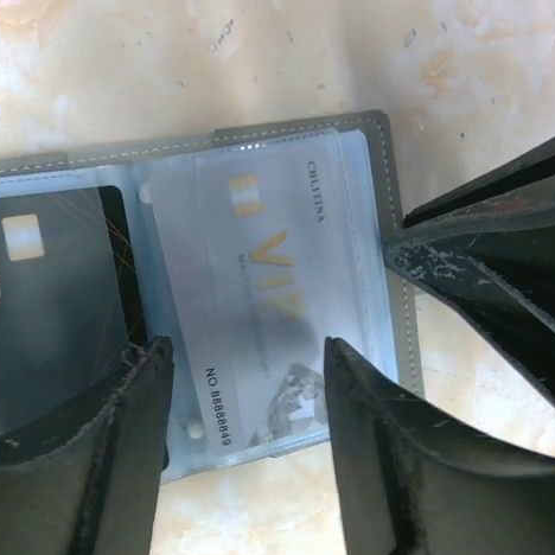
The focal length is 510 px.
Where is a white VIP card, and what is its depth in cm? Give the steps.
Position in the image: (254, 218)
Opposite edges: (240, 147), (294, 434)
Size in the image = sqrt((294 - 240)**2 + (434 - 147)**2) = 292 px
Actual size ~ 8.7 cm
Distance = focal length * actual size / size in the image = 510 * 8.7 / 292 = 15.2 cm
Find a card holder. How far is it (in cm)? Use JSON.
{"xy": [96, 236], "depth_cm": 13.7}
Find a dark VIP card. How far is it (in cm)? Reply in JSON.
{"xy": [19, 260], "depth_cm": 12.8}
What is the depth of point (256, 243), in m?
0.147
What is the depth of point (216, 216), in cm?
14.4
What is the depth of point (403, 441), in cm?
7.7
